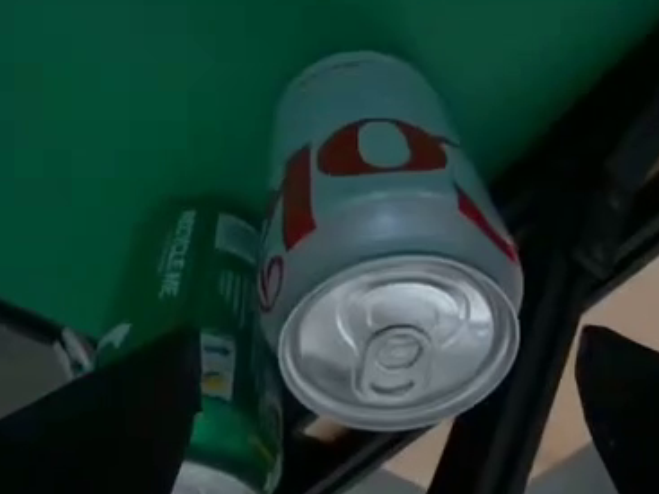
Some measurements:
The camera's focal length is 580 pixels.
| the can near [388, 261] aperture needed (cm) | 6.3 |
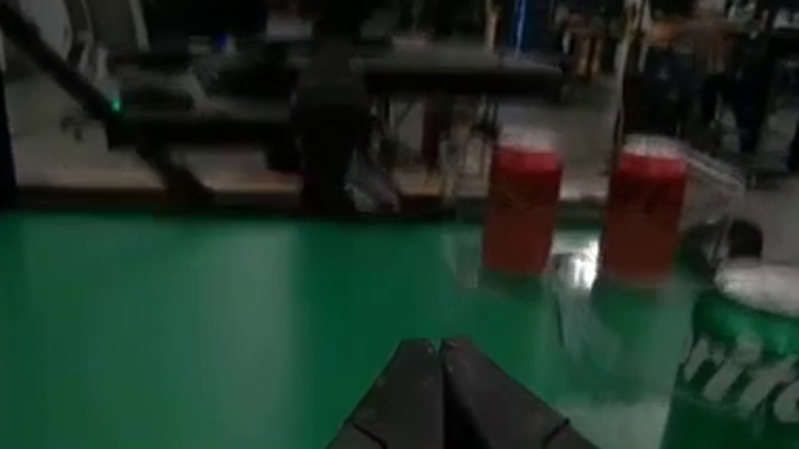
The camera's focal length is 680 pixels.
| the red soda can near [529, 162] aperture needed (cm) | 6.0 |
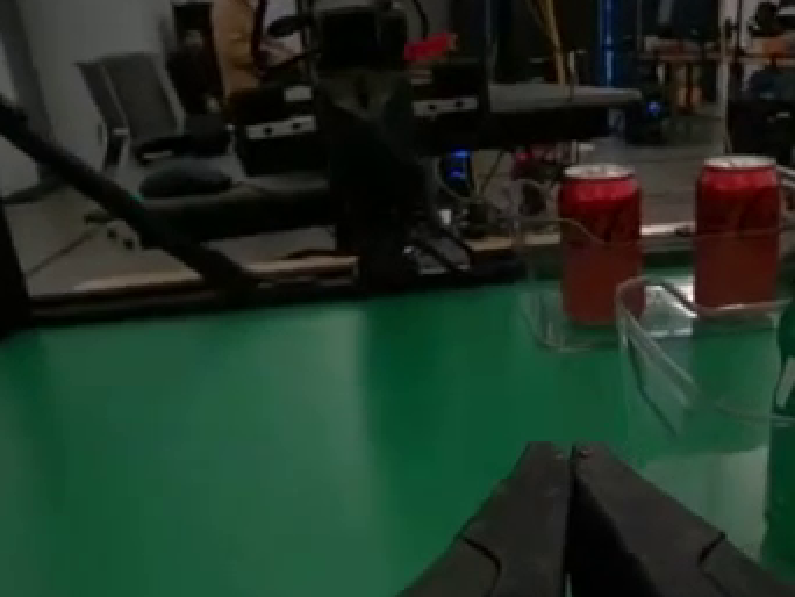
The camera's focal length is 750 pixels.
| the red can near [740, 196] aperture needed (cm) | 6.1 |
